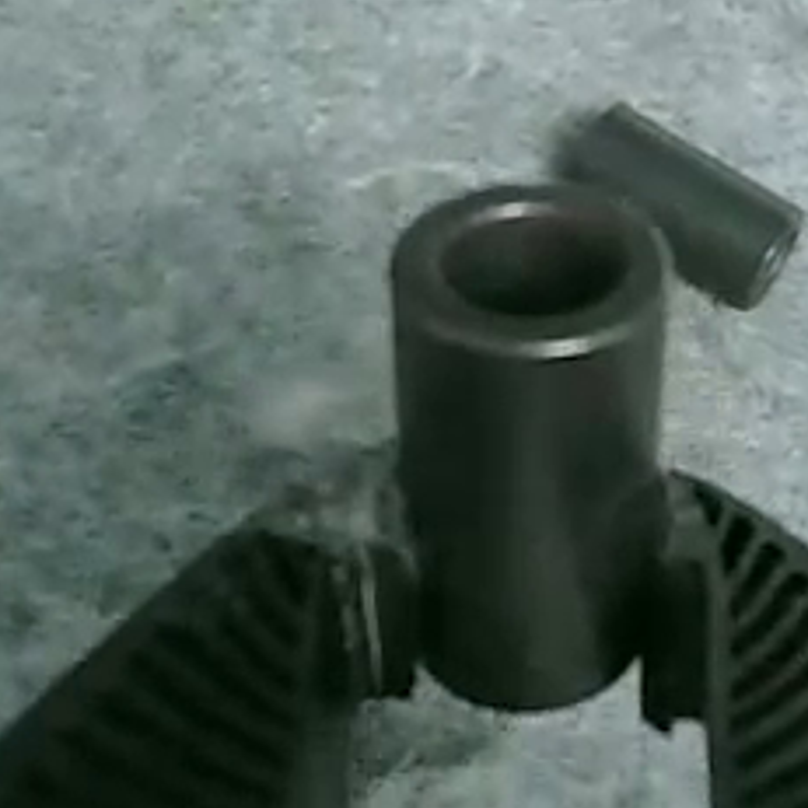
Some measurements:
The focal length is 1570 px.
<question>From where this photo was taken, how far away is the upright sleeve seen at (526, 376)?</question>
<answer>9.4 centimetres</answer>
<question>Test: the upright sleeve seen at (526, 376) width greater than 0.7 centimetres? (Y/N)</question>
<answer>Y</answer>
